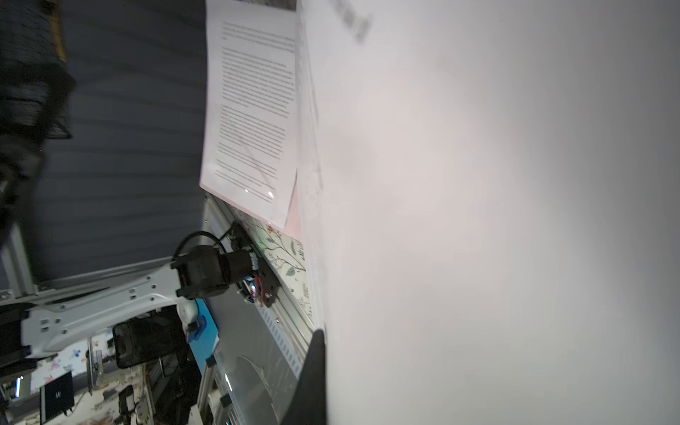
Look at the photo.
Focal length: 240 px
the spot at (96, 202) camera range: 55.6 cm
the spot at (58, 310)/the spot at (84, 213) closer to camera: The spot at (58, 310)
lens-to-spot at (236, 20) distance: 34.8 cm
